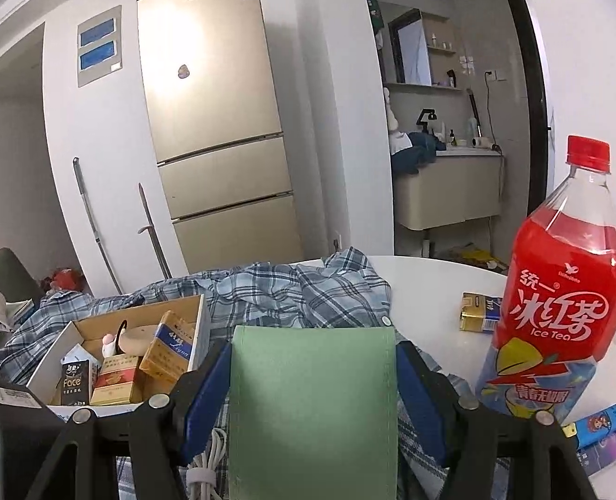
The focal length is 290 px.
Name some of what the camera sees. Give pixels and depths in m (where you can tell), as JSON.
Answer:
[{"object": "red iced tea bottle", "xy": [563, 295]}, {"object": "flat green soft pouch", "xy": [312, 429], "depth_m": 0.095}, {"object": "gold pack", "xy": [480, 312], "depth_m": 0.269}, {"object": "blue pack", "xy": [602, 434]}, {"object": "white table", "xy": [442, 281], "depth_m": 0.385}]

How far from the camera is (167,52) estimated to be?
84.4 cm

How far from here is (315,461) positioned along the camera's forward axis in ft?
0.291

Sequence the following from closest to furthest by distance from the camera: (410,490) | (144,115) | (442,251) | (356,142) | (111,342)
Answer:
1. (410,490)
2. (111,342)
3. (356,142)
4. (144,115)
5. (442,251)

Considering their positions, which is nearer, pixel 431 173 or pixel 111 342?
pixel 111 342

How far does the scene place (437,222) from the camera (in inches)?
57.16

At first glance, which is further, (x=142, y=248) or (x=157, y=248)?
(x=142, y=248)

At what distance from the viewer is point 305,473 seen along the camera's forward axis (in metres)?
0.086

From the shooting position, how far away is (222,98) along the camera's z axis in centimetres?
97.4

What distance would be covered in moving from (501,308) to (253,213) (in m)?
1.085

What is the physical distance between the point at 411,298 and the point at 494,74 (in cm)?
195.4

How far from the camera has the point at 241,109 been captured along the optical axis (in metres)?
1.006

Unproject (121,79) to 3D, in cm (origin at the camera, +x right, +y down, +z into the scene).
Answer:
(-108.4, -102.5, 119.1)

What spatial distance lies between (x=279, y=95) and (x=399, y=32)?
39.52 inches

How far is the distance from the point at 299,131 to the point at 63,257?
2866 millimetres

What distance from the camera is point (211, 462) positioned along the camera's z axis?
0.544 feet

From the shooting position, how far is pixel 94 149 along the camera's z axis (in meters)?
1.298

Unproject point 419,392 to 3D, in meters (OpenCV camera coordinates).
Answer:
(0.036, 0.045, 0.079)
